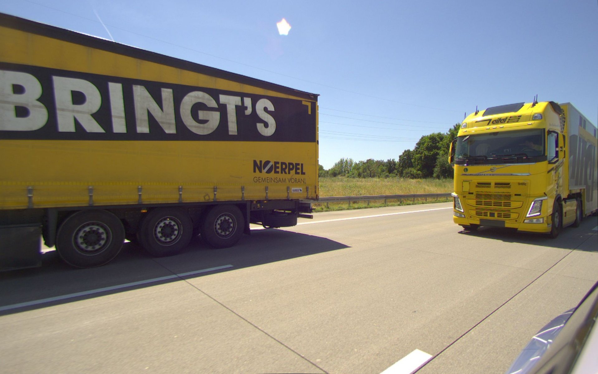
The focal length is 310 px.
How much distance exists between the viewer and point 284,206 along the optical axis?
8962 millimetres

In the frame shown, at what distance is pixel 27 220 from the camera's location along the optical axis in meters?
5.26

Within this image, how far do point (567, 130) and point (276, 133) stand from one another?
8.92 meters

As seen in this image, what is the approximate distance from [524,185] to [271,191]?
271 inches

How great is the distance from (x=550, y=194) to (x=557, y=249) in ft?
5.66

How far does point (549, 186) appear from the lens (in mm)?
8151

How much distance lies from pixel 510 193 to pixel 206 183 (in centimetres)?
825

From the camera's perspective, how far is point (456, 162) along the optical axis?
1021 centimetres

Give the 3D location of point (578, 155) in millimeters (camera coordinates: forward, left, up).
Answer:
(10281, -9432, 888)

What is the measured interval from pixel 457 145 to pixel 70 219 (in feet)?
35.3

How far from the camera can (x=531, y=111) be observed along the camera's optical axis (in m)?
8.53

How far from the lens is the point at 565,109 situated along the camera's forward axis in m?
9.38

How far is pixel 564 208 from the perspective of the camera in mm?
9150

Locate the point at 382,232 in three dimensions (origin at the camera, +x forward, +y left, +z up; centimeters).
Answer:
(916, -258, -141)

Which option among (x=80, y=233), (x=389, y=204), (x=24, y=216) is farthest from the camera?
(x=389, y=204)

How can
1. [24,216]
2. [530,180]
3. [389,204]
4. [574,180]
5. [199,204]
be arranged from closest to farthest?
[24,216] → [199,204] → [530,180] → [574,180] → [389,204]

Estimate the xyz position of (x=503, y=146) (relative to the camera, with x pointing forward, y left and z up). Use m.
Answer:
(10.62, -7.17, 1.20)

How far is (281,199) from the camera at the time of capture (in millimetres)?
8872

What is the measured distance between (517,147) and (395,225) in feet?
15.4

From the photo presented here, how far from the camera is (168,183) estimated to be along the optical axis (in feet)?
20.5

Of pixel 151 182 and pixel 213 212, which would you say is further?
pixel 213 212

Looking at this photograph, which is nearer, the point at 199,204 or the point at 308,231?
the point at 199,204

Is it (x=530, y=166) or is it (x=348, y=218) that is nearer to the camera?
(x=530, y=166)
